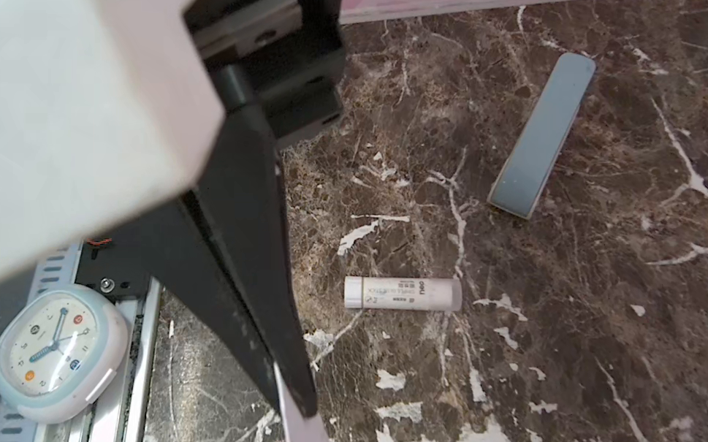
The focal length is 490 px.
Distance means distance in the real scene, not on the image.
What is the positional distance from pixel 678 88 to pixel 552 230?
0.727 ft

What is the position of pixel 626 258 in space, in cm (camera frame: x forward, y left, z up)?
(45.5, -23.3, -3.2)

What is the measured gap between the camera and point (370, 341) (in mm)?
418

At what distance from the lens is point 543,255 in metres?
0.458

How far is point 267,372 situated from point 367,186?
37.6 cm

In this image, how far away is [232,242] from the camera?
0.379ft

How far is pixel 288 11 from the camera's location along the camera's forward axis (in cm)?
12.0

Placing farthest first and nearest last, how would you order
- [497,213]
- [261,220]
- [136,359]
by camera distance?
1. [497,213]
2. [136,359]
3. [261,220]

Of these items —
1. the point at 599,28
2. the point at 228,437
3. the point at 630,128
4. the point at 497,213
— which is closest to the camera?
the point at 228,437

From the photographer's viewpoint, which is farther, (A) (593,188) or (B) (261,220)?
(A) (593,188)

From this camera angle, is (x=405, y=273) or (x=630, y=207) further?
(x=630, y=207)

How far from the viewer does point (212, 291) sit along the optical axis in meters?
0.119

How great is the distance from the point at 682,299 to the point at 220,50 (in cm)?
44.9

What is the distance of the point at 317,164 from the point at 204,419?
0.838ft

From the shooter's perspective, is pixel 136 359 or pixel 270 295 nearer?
pixel 270 295

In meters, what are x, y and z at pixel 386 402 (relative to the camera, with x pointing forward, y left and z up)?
(0.393, -0.024, -0.137)

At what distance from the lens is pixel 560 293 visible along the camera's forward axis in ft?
1.443

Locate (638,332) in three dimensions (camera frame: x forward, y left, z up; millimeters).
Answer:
(422, -227, -86)

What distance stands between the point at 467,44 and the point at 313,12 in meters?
0.506

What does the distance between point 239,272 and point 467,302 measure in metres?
0.346

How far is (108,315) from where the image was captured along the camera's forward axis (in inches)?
15.51

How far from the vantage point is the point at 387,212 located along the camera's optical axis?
1.580 feet

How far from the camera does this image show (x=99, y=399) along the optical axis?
1.282 ft
